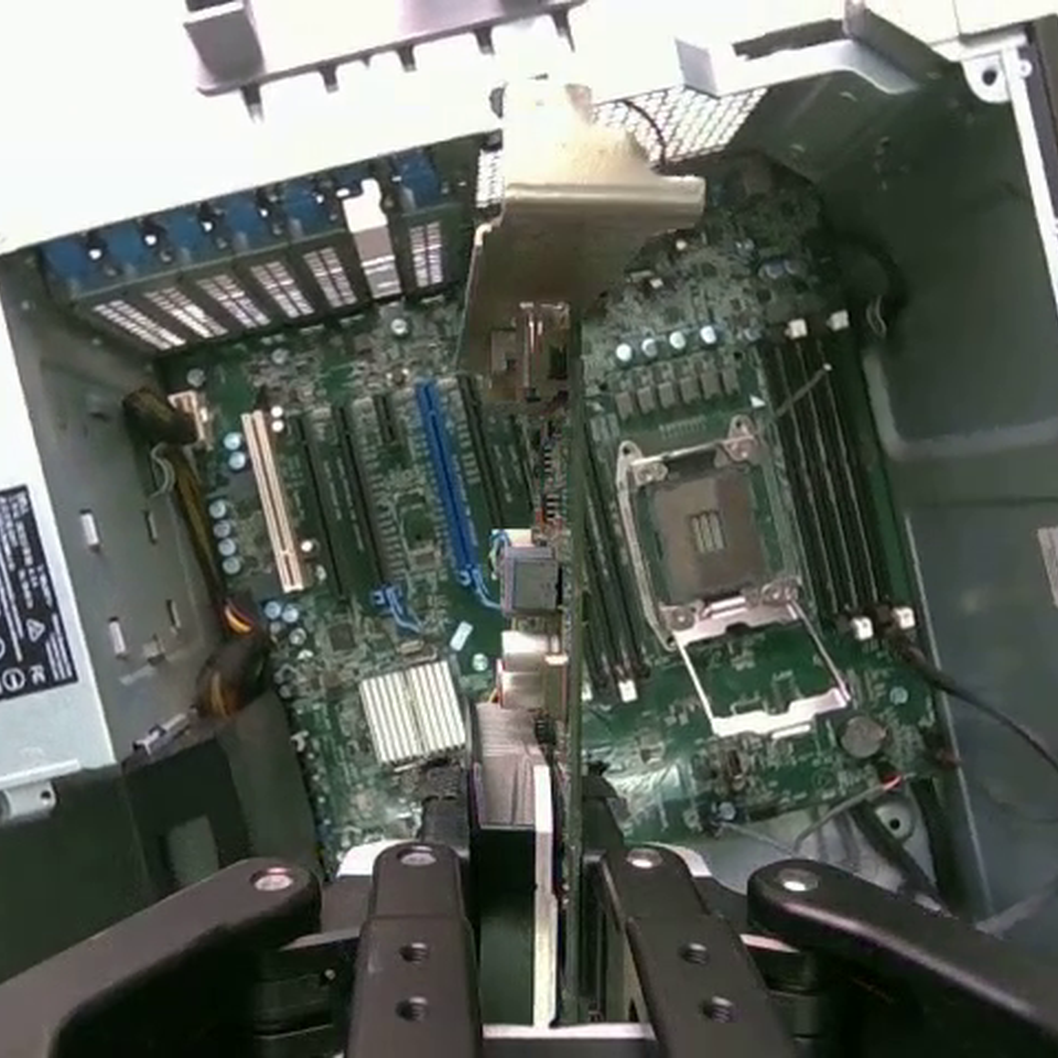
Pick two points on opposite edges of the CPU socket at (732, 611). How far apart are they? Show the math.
Real span ≈ 13.6 cm
Edges: (681, 448), (771, 732)
Span in the image = √((771 - 681)² + (732 - 448)²) = 298 px
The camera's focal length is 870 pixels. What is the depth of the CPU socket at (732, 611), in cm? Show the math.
Distance = focal length · real span / span in the image = 870 · 13.6 / 298 = 39.7 cm
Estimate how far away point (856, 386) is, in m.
0.41
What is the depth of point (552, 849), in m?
0.12
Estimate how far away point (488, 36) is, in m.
0.43
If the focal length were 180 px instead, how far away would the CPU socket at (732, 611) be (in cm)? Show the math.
Distance = focal length · real span / span in the image = 180 · 13.6 / 298 = 8.2 cm
